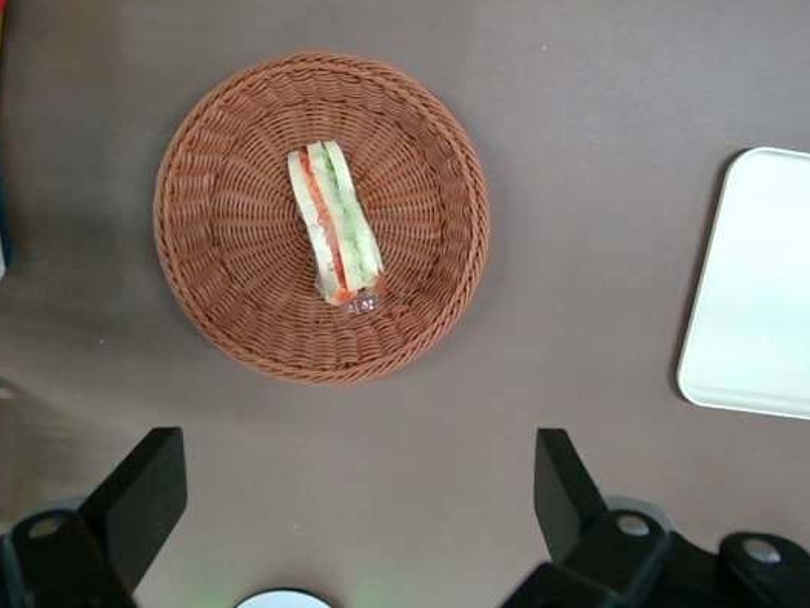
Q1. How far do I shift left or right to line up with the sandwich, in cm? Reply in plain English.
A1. Estimate: 4.4 cm to the left.

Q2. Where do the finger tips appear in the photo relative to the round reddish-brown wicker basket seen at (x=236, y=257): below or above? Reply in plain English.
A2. The finger tips appear below the round reddish-brown wicker basket seen at (x=236, y=257) in the photo.

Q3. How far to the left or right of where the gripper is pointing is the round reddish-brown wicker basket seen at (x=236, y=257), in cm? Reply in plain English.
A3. For the round reddish-brown wicker basket: 15.1 cm to the left.

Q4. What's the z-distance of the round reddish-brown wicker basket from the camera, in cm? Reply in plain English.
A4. Estimated at 57.2 cm.

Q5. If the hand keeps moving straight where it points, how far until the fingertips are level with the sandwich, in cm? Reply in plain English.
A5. Around 35.1 cm to go.

